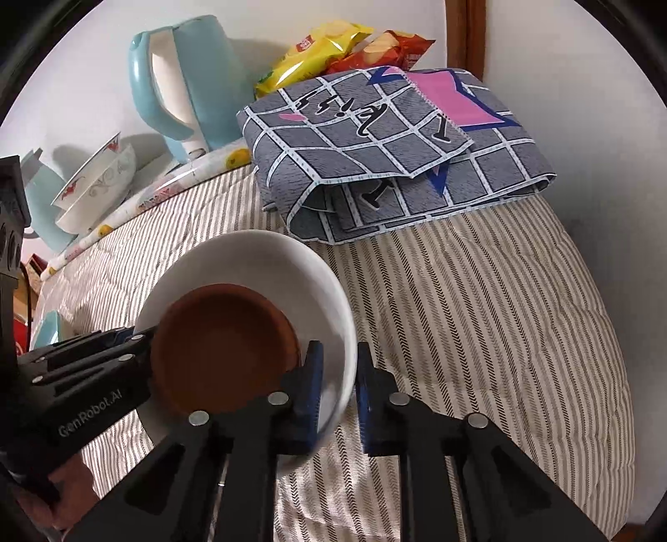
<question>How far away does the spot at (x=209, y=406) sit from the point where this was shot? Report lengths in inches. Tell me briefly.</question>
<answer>Roughly 4.2 inches from the viewpoint.</answer>
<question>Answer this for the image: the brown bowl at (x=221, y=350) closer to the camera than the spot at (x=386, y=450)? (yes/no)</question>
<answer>no</answer>
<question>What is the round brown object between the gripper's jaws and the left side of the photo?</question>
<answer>Bowl</answer>
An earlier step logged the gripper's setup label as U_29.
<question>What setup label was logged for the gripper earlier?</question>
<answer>The gripper's setup label was logged as U_29.</answer>
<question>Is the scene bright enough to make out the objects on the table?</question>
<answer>Yes, the scene is well lit and the objects on the table are easy to make out.</answer>
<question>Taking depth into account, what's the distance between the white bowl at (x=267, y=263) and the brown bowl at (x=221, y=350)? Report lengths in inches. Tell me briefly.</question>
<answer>2.0 inches</answer>
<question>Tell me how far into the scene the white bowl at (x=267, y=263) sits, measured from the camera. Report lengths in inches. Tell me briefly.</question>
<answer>About 5.1 inches.</answer>
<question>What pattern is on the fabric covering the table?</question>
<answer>Thin dark stripes</answer>
